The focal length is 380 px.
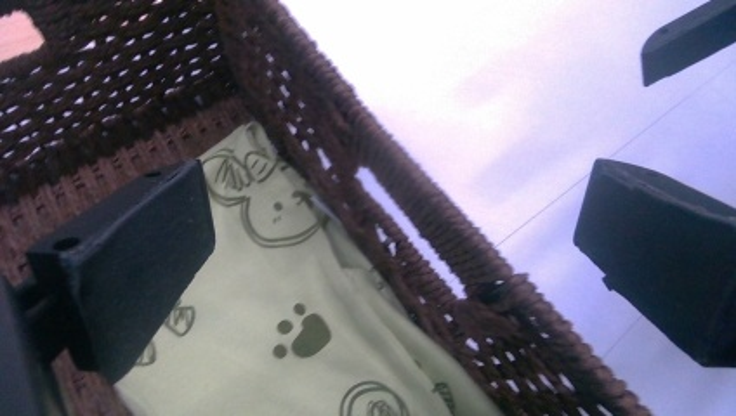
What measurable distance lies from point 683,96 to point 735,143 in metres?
0.06

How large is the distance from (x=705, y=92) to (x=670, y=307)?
40.1 cm

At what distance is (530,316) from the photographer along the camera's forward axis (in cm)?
12.4

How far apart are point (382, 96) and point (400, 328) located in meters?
0.18

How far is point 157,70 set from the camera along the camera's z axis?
0.24 meters

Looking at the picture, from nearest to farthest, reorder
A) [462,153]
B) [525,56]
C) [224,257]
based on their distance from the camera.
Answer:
1. [224,257]
2. [462,153]
3. [525,56]

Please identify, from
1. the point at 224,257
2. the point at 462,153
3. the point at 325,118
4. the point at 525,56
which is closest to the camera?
the point at 325,118

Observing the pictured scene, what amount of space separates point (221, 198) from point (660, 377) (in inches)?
11.27

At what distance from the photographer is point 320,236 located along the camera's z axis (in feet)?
0.69

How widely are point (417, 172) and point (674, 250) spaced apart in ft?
0.28

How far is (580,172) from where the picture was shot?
29.0cm

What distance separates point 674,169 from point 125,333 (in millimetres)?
382

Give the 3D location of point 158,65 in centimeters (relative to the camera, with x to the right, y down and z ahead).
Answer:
(-13.4, -9.2, 24.0)

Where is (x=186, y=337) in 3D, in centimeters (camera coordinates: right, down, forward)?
(-8.9, 6.3, 18.3)

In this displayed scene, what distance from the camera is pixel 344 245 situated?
0.21 metres

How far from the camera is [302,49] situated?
15.6cm

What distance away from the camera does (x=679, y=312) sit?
67mm

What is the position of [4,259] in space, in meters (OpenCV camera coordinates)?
(-0.204, 0.029, 0.210)

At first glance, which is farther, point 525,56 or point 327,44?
point 525,56

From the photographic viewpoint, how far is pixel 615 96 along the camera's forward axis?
331mm

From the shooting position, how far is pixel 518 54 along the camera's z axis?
337mm
